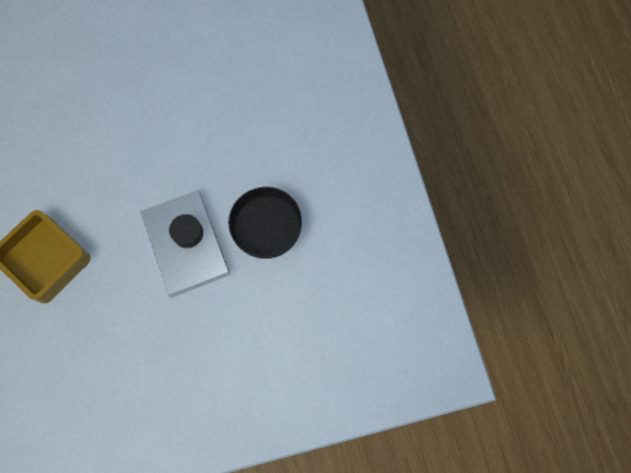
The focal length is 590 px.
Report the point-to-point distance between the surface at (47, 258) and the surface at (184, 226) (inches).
6
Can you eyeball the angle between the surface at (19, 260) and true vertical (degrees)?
90
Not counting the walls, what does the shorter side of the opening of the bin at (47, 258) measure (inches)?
2
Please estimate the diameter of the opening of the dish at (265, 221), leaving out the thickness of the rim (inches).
3
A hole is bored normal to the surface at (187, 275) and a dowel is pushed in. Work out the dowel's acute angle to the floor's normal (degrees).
0
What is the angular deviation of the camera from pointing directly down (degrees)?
17
